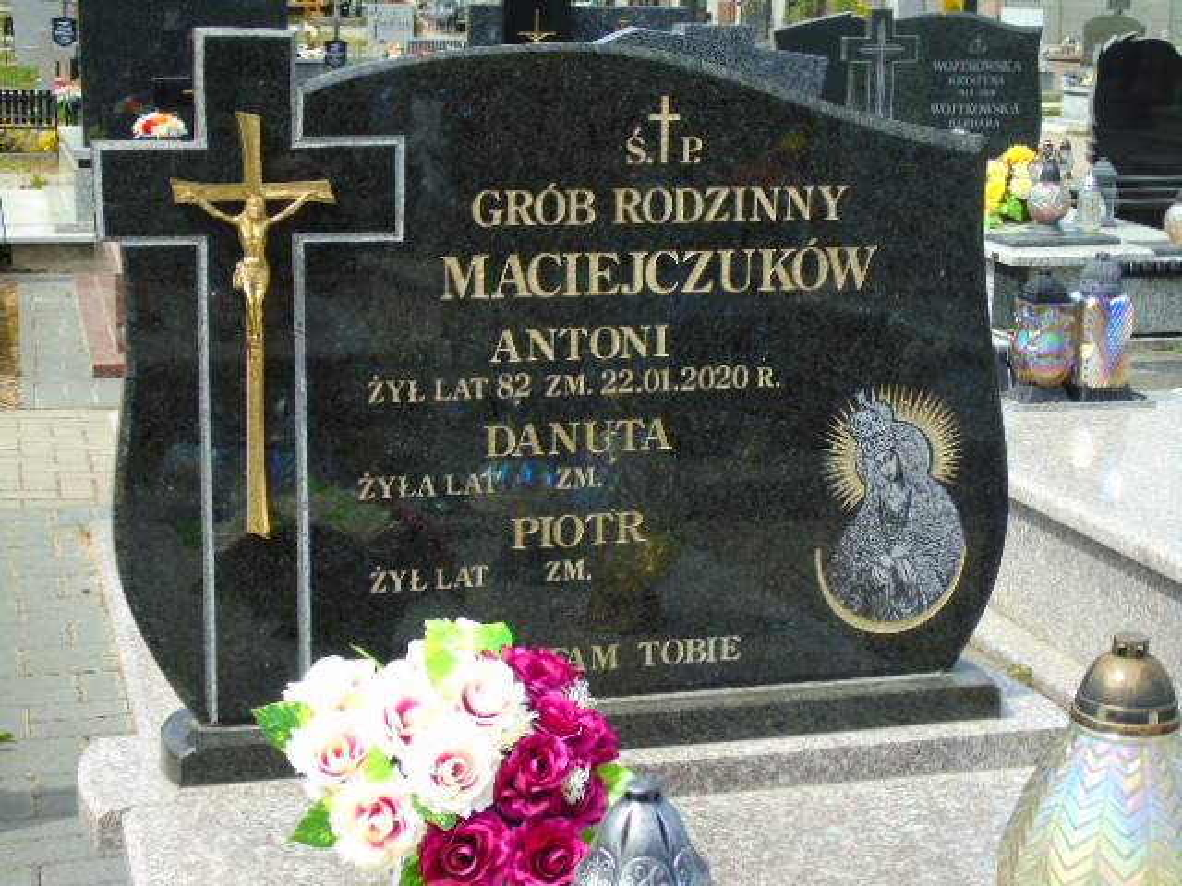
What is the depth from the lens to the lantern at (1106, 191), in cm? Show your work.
Opposite edges: (1101, 157), (1114, 223)
True size parallel to the image plane ≈ 31.6 cm
Apparent size = √((1114 − 1101)² + (223 − 157)²) = 67 px
Focal length ≈ 2110 px
Distance = focal length × true size / apparent size = 2110 × 31.6 / 67 = 995.2 cm
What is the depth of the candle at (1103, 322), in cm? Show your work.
Opposite edges: (1103, 253), (1103, 391)
True size parallel to the image plane ≈ 35.0 cm
Apparent size = 391 − 253 = 138 px
Distance = focal length × true size / apparent size = 2110 × 35.0 / 138 = 535.1 cm
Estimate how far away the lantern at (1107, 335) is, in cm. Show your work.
Opposite edges: (1104, 253), (1102, 399)
True size parallel to the image plane ≈ 36.9 cm
Apparent size = √((1104 − 1102)² + (399 − 253)²) = 146 px
Distance = focal length × true size / apparent size = 2110 × 36.9 / 146 = 533.3 cm
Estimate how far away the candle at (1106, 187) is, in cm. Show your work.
Opposite edges: (1100, 157), (1113, 224)
True size parallel to the image plane ≈ 31.9 cm
Apparent size = √((1113 − 1100)² + (224 − 157)²) = 68 px
Distance = focal length × true size / apparent size = 2110 × 31.9 / 68 = 989.8 cm
